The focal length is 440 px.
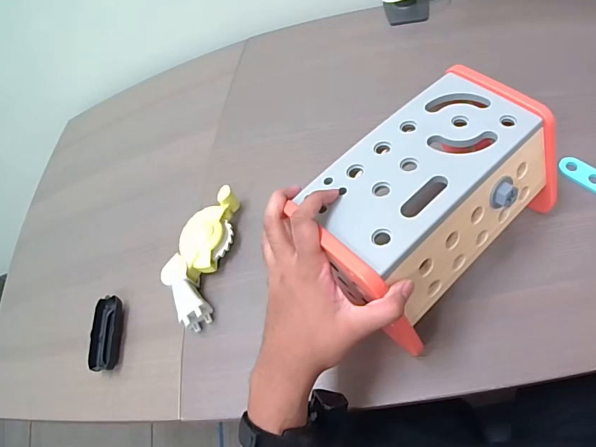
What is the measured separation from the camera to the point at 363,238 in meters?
0.359

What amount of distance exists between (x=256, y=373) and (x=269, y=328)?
4.1cm

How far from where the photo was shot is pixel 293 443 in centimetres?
33.3

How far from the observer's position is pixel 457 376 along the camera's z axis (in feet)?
1.358

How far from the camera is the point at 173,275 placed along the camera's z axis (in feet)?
1.889

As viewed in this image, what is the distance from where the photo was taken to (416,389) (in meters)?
0.422

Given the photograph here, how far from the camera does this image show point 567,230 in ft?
1.468

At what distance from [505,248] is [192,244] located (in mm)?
404

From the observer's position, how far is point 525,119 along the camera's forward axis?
37.3 cm

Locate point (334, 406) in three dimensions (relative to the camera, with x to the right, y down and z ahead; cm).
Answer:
(2.8, 16.7, 37.9)

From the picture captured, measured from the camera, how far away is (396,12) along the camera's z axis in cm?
81.8

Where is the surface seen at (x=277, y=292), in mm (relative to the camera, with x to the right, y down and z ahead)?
(-19, 59, 381)

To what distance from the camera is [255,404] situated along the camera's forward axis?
35.4cm

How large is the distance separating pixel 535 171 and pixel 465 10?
53.4 centimetres

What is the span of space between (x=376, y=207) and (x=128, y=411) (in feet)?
1.465

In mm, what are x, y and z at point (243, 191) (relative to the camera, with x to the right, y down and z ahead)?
(-83, -48, 662)
